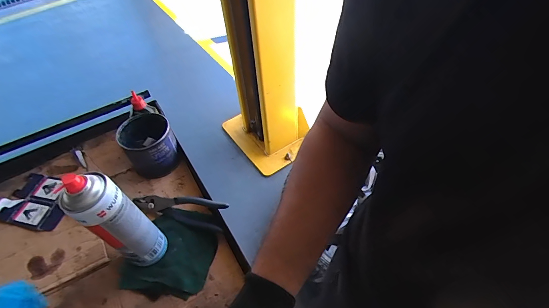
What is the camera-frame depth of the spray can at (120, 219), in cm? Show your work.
Edges: (61, 177), (165, 253)
True size across the view ≈ 19.1 cm
Apparent size = √((165 − 61)² + (253 − 177)²) = 129 px
Focal length ≈ 310 px
Depth = focal length × true size ÷ apparent size = 310 × 19.1 ÷ 129 = 45.9 cm
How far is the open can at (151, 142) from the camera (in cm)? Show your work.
Edges: (132, 116), (169, 173)
True size across the view ≈ 14.1 cm
Apparent size = √((169 − 132)² + (173 − 116)²) = 68 px
Depth = focal length × true size ÷ apparent size = 310 × 14.1 ÷ 68 = 64.3 cm
